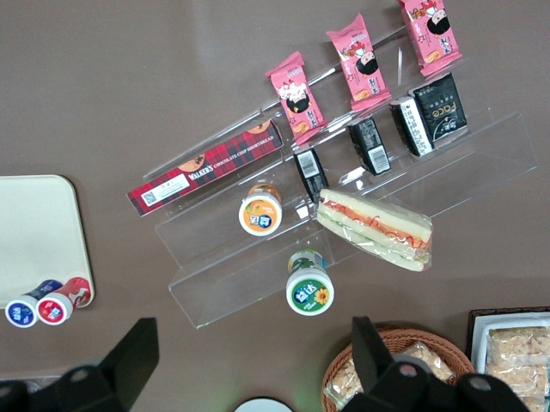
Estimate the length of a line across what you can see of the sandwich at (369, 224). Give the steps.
Real size ≈ 14.2 cm
Endpoints: (319, 206), (430, 247)
Size in pixels = √((430 − 319)² + (247 − 206)²) = 118 px
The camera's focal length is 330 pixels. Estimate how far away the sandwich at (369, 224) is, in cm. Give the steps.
Depth = focal length × real size ÷ size in pixels = 330 × 14.2 ÷ 118 = 39.7 cm
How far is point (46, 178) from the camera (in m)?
0.59
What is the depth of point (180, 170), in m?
0.47
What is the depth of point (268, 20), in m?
0.52
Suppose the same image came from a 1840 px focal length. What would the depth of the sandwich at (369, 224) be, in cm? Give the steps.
Depth = focal length × real size ÷ size in pixels = 1840 × 14.2 ÷ 118 = 221.4 cm
